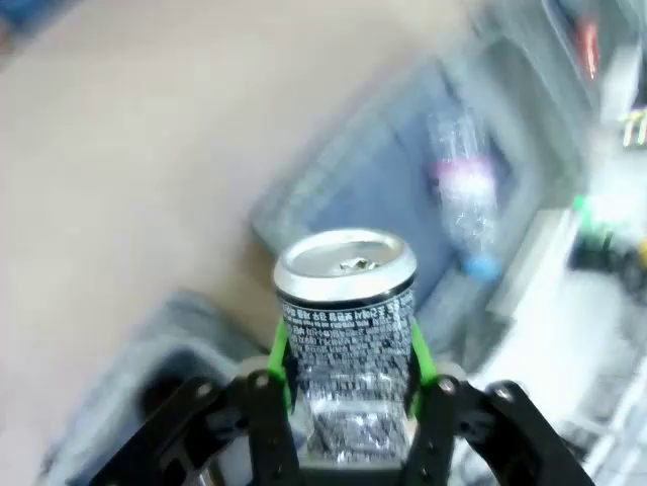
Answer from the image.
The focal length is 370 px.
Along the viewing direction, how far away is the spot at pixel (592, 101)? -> 0.324 metres.
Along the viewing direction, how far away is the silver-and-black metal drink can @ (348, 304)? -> 0.109 metres.
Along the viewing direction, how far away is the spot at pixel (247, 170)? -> 0.303 metres.
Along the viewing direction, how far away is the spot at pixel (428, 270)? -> 0.350 metres.
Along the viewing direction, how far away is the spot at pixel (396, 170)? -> 0.336 metres.
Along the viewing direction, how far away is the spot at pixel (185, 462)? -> 0.090 metres.
